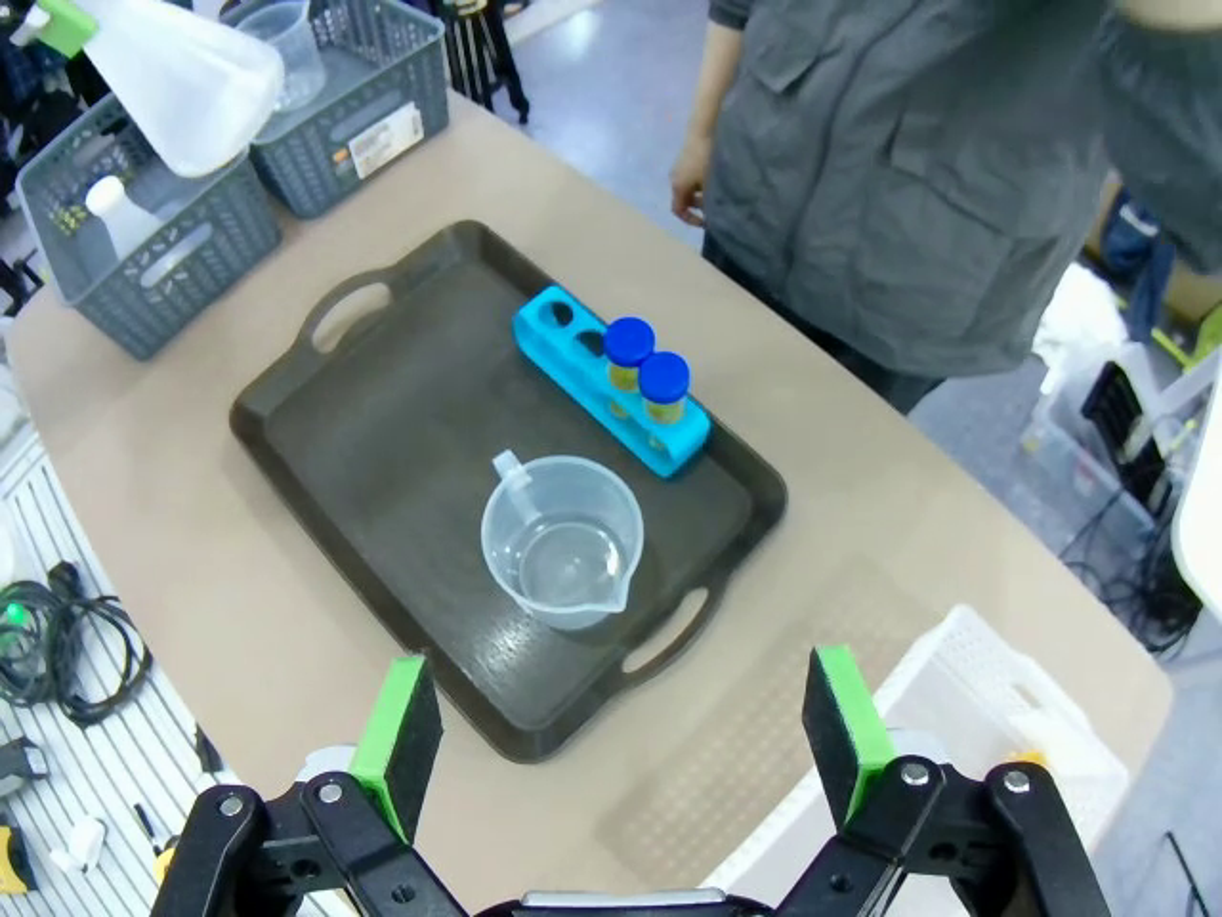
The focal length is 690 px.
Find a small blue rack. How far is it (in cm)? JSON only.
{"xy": [558, 333], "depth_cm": 51.6}
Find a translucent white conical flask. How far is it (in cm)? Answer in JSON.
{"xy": [197, 85], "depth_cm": 24.9}
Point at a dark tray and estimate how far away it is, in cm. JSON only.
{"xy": [375, 434], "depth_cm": 54.6}
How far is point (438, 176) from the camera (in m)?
0.66
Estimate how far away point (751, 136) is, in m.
0.57
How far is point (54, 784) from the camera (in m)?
0.54
